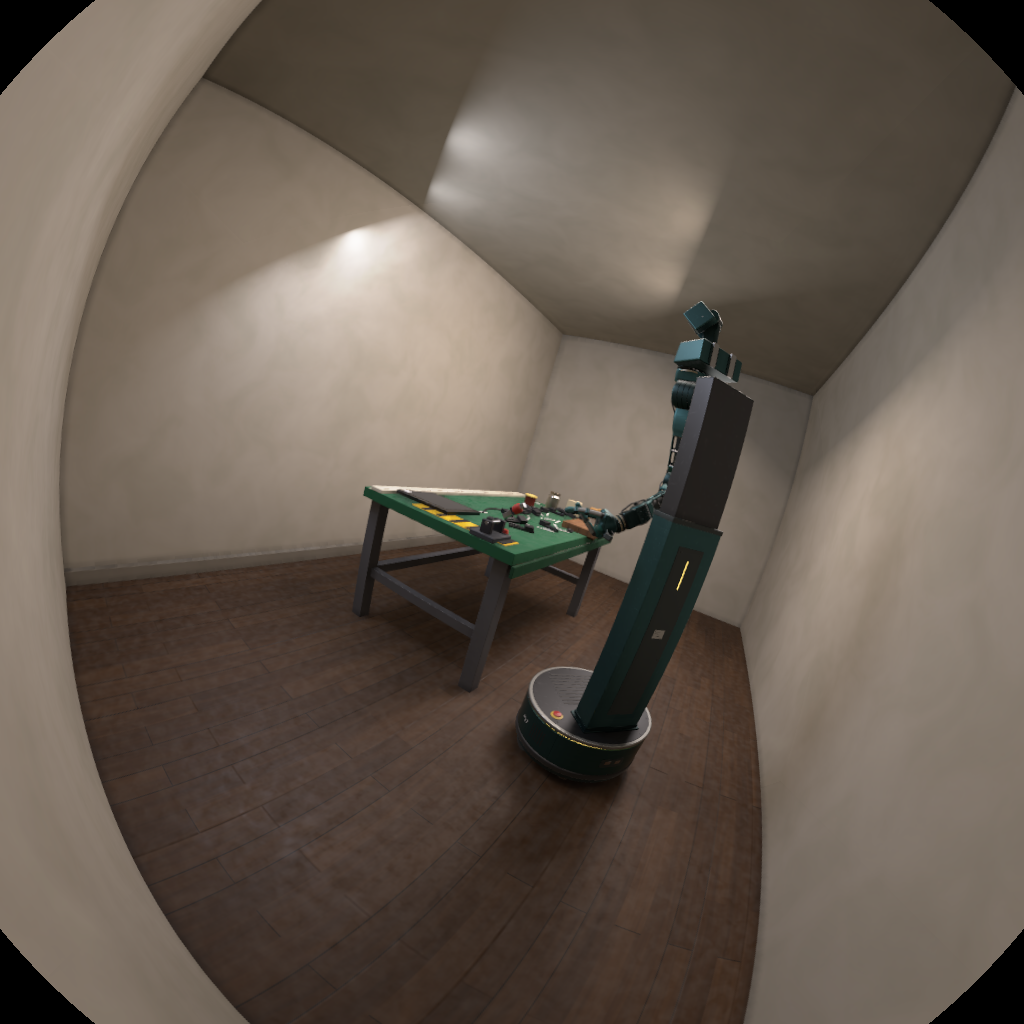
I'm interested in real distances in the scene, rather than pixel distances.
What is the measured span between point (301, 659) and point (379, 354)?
1.985 meters

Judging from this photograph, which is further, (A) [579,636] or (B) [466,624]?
(A) [579,636]

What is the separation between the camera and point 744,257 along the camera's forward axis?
1695mm

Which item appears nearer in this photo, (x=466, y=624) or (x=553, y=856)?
(x=553, y=856)

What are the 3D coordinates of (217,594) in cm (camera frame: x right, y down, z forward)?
(-155.5, 43.6, 167.1)

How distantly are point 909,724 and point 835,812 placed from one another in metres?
0.370

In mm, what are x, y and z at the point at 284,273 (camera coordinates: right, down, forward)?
(-1250, -1310, 1663)

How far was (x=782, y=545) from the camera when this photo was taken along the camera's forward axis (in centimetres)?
308.6

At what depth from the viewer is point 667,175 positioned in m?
1.293

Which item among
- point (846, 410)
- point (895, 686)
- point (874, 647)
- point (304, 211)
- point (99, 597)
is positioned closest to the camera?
point (895, 686)

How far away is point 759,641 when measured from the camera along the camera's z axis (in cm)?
265.7

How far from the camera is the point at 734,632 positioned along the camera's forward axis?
11.422 feet

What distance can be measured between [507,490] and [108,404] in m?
4.025

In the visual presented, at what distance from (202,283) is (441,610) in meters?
2.033

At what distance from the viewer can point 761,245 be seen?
1508mm

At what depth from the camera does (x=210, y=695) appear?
41.72 inches

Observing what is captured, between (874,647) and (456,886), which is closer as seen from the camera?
(456,886)

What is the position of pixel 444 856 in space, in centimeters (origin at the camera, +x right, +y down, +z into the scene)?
(-19.3, 98.5, 82.7)

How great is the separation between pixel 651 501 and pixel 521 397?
10.505 feet

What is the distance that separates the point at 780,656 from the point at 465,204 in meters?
3.544

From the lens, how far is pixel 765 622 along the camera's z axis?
2.714 metres

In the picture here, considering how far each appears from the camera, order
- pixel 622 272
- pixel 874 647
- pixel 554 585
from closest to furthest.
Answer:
pixel 874 647, pixel 622 272, pixel 554 585

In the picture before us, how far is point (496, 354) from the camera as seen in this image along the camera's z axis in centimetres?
360.1
